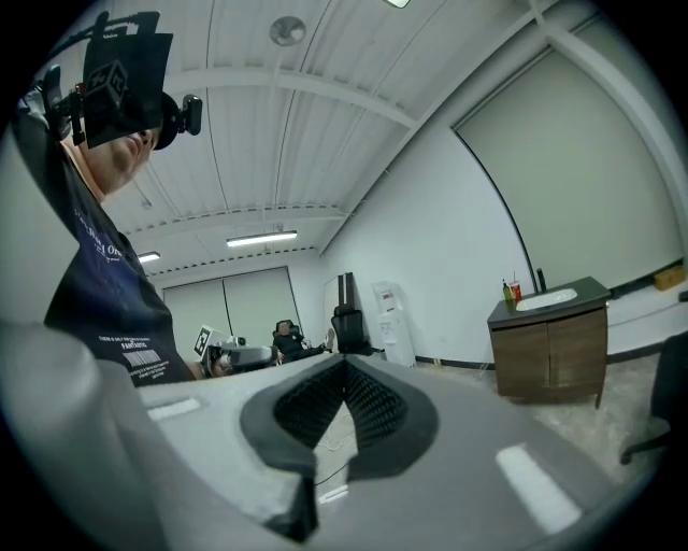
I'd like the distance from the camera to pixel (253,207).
2.13 metres.
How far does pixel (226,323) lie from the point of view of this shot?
3.30 metres.
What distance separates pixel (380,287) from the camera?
2.22 metres.
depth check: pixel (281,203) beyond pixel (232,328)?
No.
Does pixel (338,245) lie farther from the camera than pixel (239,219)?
Yes.
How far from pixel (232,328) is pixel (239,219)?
2.70 metres.
